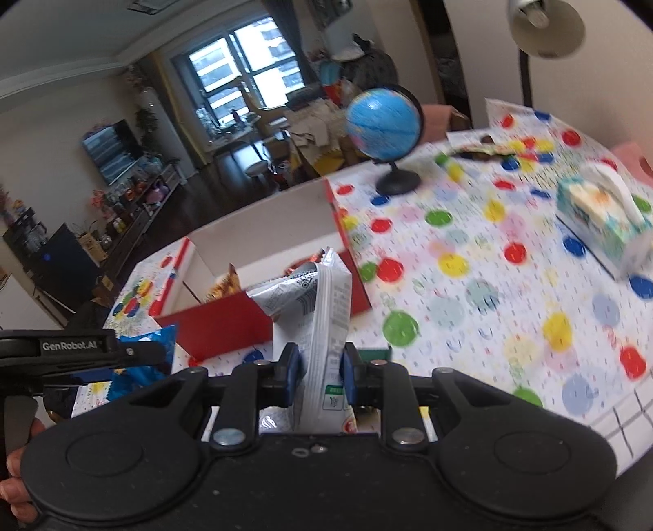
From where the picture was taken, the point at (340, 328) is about 13.5 cm away.
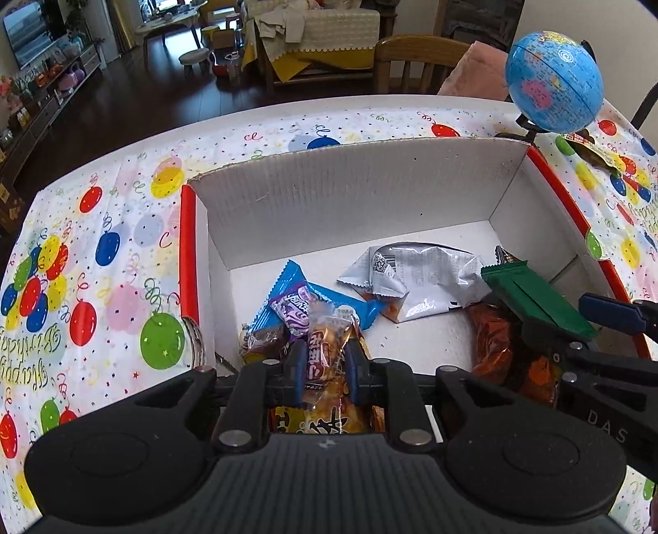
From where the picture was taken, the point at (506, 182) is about 25.0 cm away.
